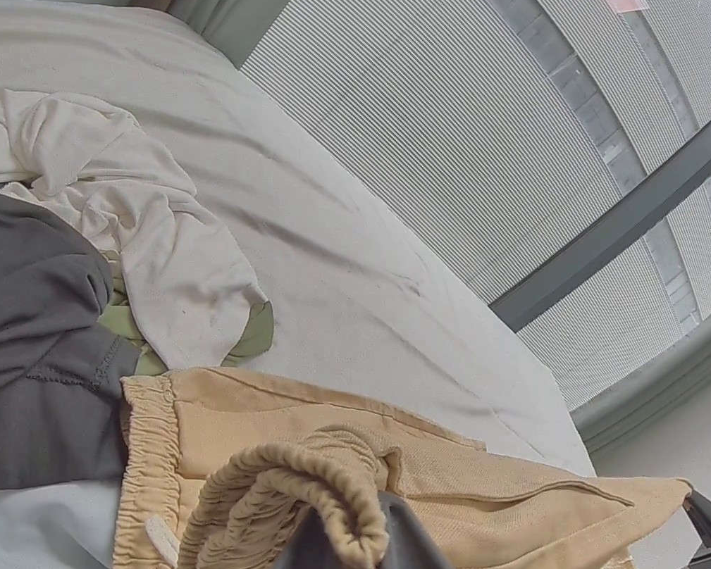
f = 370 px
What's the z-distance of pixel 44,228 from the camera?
around 0.173 m
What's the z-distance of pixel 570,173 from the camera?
around 1.217 m
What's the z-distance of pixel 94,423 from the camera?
around 0.151 m
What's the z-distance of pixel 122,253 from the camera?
around 0.231 m
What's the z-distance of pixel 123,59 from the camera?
around 0.464 m
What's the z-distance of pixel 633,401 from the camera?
around 1.459 m
